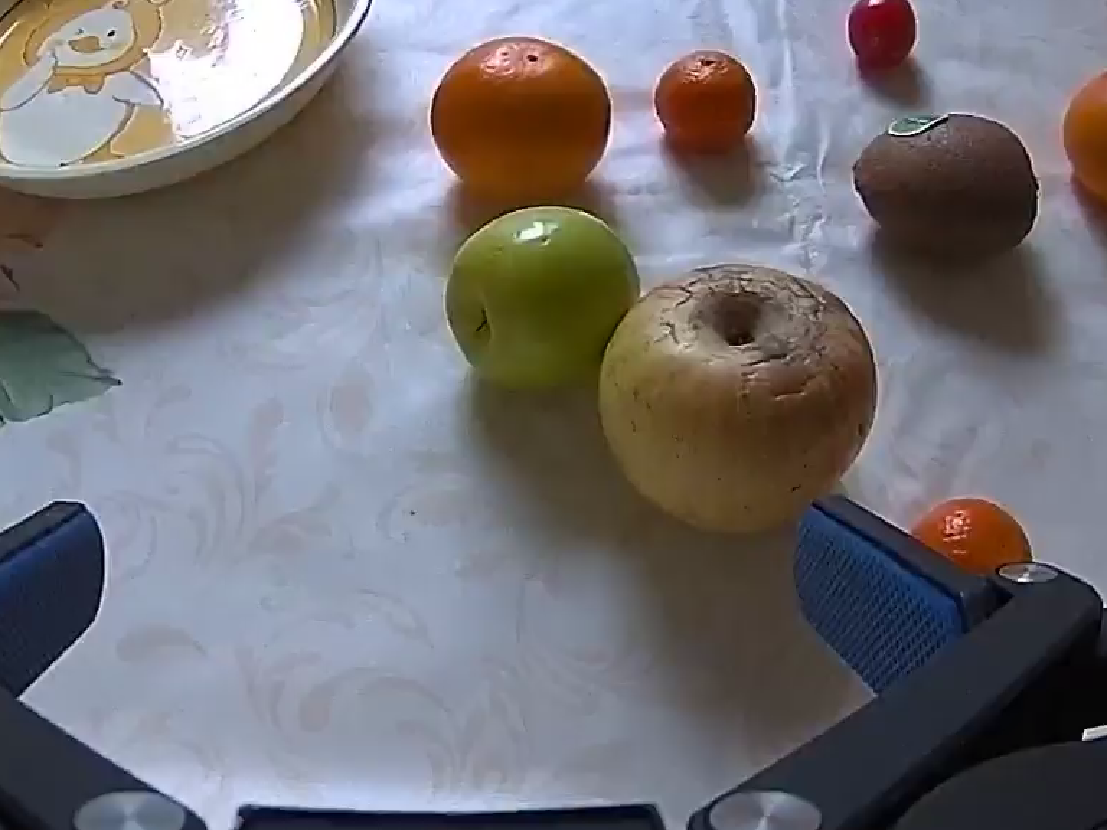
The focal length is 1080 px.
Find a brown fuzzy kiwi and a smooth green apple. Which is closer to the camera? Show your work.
Brown fuzzy kiwi: at (946, 183), depth: about 31.3 cm
Smooth green apple: at (538, 299), depth: about 28.3 cm
Depths: 28.3 < 31.3
Answer: smooth green apple
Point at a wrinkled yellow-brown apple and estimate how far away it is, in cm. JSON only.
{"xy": [737, 399], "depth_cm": 24.0}
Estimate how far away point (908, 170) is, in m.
0.319
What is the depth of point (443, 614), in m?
0.271
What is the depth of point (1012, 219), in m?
0.311
